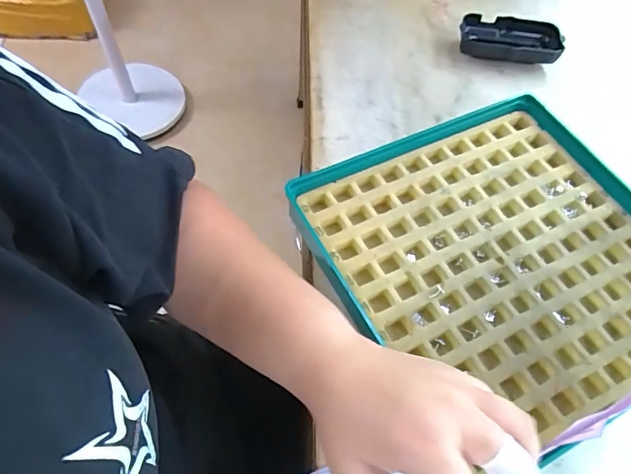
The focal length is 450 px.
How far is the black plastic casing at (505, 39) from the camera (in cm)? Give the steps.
Edges: (460, 33), (564, 46)
Real size ≈ 11.8 cm
Size in the image = √((564 - 460)² + (46 - 33)²) = 105 px
Distance = focal length · real size / size in the image = 450 · 11.8 / 105 = 50.6 cm
